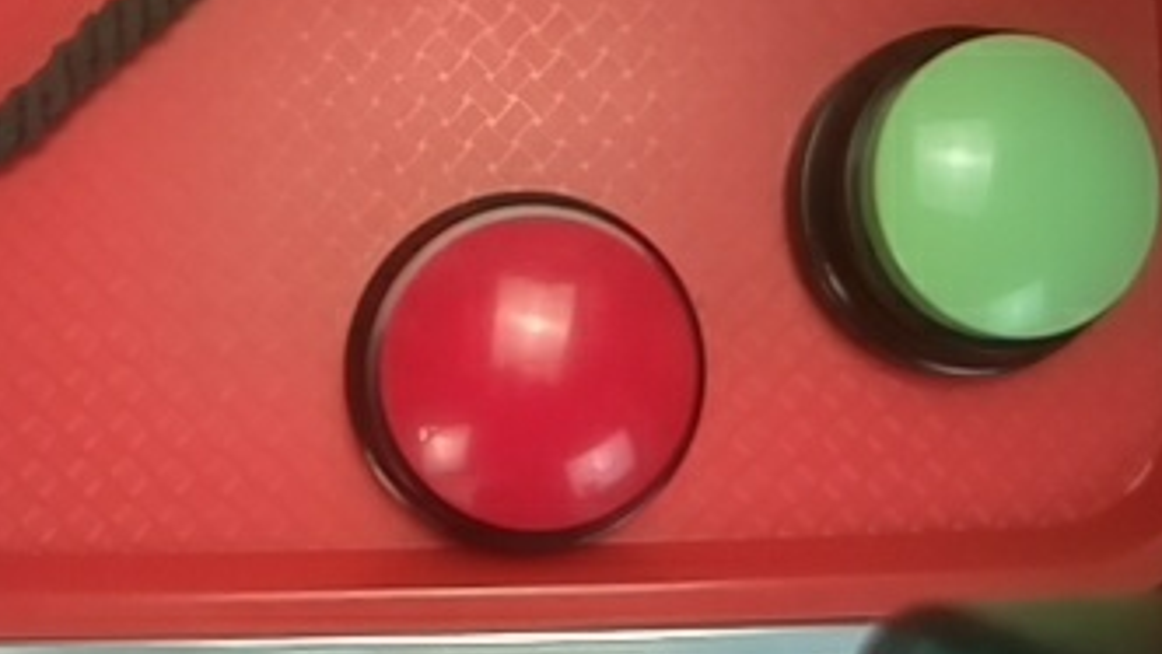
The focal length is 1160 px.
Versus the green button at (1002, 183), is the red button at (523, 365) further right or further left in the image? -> Left.
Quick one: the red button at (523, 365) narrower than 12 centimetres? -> Yes.
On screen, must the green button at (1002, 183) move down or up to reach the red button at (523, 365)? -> Down.
